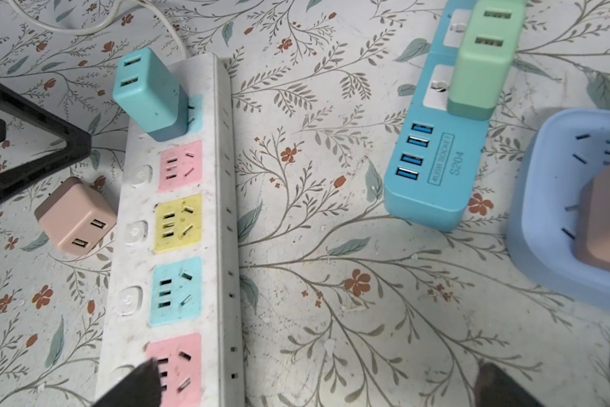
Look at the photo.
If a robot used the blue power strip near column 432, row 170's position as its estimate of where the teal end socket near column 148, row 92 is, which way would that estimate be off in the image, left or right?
right
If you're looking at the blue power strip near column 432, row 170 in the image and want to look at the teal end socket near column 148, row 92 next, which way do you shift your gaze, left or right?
left
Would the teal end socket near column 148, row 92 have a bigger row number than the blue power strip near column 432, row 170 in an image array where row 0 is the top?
no
